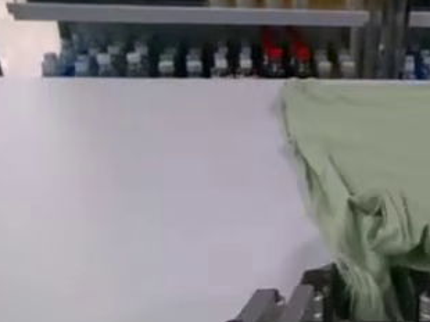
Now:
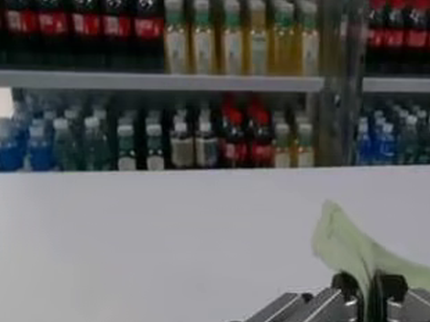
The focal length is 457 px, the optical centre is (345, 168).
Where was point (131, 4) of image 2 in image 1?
out of view
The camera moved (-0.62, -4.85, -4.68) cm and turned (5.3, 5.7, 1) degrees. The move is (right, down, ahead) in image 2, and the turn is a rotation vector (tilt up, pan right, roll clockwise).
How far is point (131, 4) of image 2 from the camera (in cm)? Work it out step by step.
Same point in image 1: out of view, so can't triangulate
Depth by eye: about 112.6 cm
